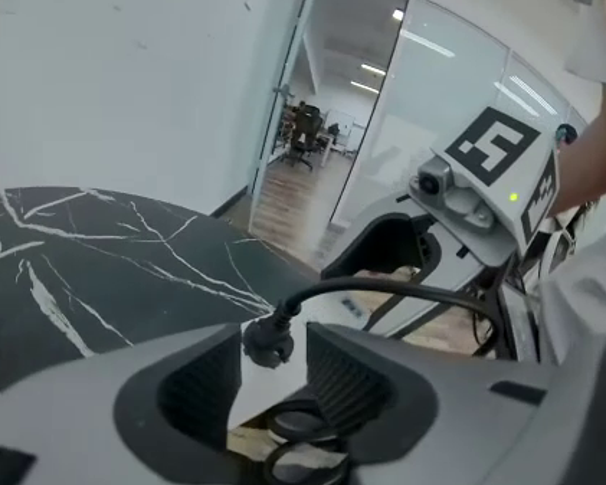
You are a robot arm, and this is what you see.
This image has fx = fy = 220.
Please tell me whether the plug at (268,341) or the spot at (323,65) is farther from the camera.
The spot at (323,65)

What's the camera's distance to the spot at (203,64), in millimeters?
Roughly 645mm

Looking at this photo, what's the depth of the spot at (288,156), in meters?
Roughly 3.605m

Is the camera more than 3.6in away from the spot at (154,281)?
Yep

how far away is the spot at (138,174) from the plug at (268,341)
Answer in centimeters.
Roughly 75.0cm

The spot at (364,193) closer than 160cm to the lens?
Nope

